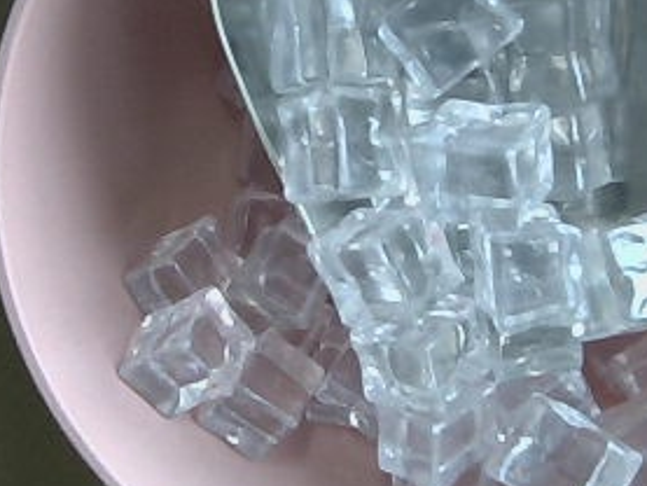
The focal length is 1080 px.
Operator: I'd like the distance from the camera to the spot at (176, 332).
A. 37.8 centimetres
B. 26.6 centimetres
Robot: B.
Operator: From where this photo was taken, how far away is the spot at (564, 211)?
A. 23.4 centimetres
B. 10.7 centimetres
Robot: A.
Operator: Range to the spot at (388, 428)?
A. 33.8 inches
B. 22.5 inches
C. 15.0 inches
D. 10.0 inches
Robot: D.
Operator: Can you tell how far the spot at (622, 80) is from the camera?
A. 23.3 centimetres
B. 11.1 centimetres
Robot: A.
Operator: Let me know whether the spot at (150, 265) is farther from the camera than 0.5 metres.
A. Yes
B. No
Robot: B.
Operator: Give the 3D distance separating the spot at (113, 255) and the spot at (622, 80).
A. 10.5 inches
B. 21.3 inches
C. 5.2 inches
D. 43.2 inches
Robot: C.
